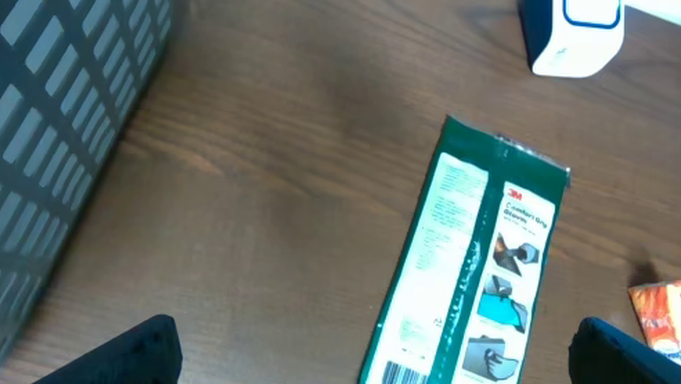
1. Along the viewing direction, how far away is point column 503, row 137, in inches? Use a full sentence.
Seen from the camera, point column 503, row 137 lies at a depth of 18.0 inches.
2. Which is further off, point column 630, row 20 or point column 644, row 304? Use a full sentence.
Between point column 630, row 20 and point column 644, row 304, the object deeper in the scene is point column 630, row 20.
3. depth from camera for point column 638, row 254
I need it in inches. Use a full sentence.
Point column 638, row 254 lies at roughly 17.7 inches from the camera.
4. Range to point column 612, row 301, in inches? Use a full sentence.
The camera sees point column 612, row 301 at a depth of 16.9 inches.
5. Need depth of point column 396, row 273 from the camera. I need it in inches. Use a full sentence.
The camera depth at point column 396, row 273 is 15.7 inches.
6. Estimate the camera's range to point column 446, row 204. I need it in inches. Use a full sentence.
Point column 446, row 204 lies at roughly 16.6 inches from the camera.
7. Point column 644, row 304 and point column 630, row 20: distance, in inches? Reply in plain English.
Straight-line distance, point column 644, row 304 to point column 630, row 20: 14.2 inches.
